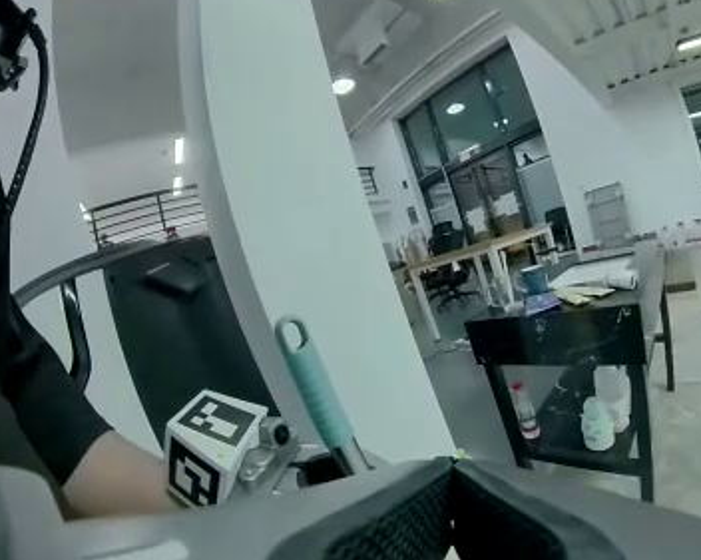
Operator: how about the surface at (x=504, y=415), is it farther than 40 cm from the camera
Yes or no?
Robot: Yes.
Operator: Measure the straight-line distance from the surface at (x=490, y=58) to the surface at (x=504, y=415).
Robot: 697.6 cm.
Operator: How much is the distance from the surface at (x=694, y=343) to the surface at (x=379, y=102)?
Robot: 753.0 cm.
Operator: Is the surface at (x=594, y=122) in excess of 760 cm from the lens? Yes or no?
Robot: No.
